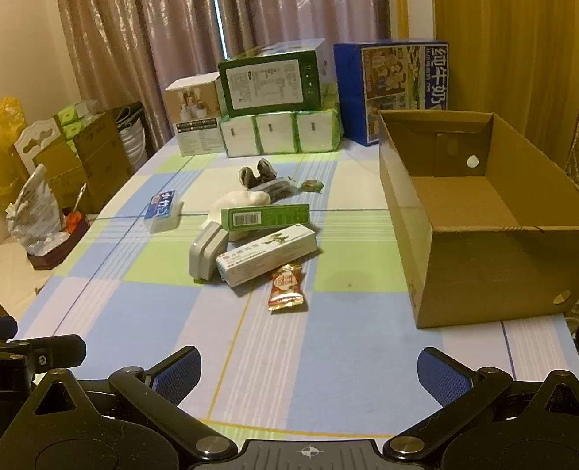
distance camera the point at (431, 18)
A rough figure will do.
Roughly 67 centimetres from the viewpoint.

how far is it the green box seen at (266, 218) to the point at (187, 284)
A rough figure will do.
Roughly 14 centimetres in a straight line.

I'd like the distance from the camera to the green box seen at (266, 218). A rough figure will do.
Around 44 centimetres.

If I'm looking through this camera, how far away is the point at (220, 32)? A rough figure will do.
Maybe 142 centimetres.

Determine whether the point at (377, 168) is located at a distance greater than 110 centimetres from the camera.
nope

Estimate how far from the lens the point at (544, 250) is. A rough figure will do.
24 centimetres.

What depth does the camera see the point at (507, 269) at? A rough figure will do.
I'd say 26 centimetres.

depth of the point at (165, 376)
A rough figure will do.
The camera is 9 centimetres from the point at (165, 376).

